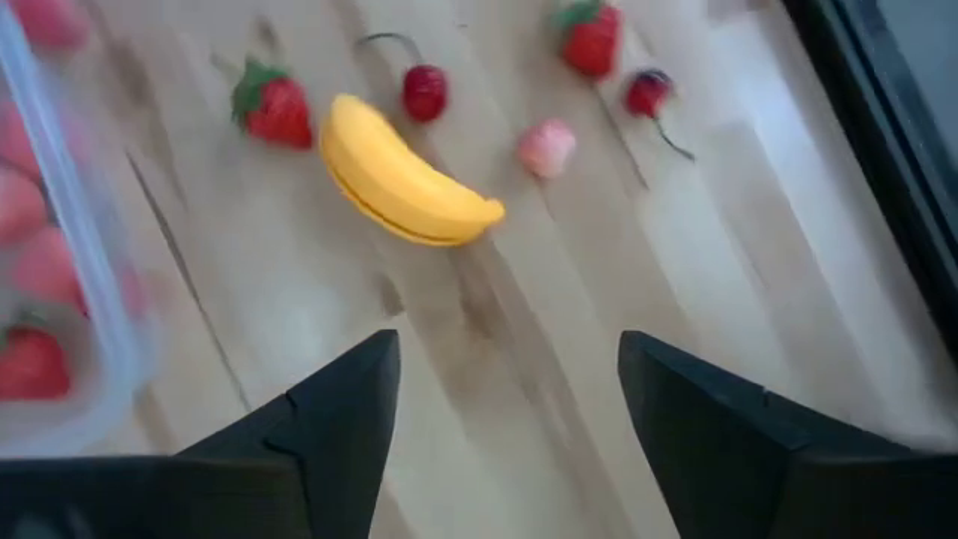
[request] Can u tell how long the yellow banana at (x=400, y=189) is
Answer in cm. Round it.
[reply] 9
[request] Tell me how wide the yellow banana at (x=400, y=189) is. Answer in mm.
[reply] 36
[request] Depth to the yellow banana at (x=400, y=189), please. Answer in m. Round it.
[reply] 0.22
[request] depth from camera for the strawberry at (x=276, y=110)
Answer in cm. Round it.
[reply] 21
